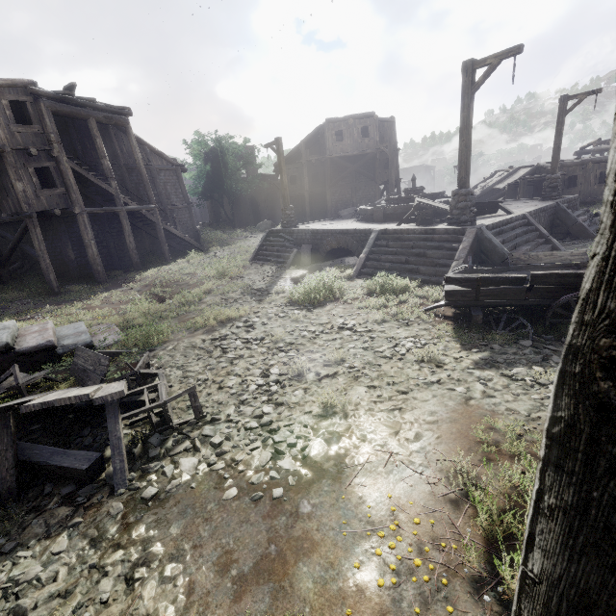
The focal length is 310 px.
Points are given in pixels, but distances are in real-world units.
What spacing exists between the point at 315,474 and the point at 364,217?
595 inches

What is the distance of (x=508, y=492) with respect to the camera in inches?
123

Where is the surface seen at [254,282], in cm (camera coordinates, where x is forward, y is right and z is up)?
(1287, -223, 107)

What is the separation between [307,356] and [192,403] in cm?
242

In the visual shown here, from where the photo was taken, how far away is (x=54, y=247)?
18328mm

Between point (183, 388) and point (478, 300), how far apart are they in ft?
20.4

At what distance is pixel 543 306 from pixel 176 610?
7.53 meters

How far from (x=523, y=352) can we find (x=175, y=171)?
2657 centimetres

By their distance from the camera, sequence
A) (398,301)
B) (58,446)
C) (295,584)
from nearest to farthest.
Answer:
(295,584)
(58,446)
(398,301)

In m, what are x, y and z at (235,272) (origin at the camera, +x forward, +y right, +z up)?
(14.84, -3.50, 1.69)

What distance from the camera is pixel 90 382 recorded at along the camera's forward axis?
589 centimetres

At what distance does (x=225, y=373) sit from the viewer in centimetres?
604

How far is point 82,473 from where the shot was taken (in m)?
3.80

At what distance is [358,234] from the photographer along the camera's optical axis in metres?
13.1

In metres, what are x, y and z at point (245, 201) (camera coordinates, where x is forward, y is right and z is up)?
(43.31, -8.73, 14.96)

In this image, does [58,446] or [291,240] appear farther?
[291,240]

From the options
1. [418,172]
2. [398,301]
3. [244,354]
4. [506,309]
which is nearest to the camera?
[244,354]

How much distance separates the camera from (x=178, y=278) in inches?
606

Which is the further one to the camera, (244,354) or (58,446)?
(244,354)

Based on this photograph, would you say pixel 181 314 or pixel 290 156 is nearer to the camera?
pixel 181 314

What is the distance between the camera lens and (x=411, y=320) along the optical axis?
7.42m

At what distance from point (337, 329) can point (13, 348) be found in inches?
296

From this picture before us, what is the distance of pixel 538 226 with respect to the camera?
11320mm
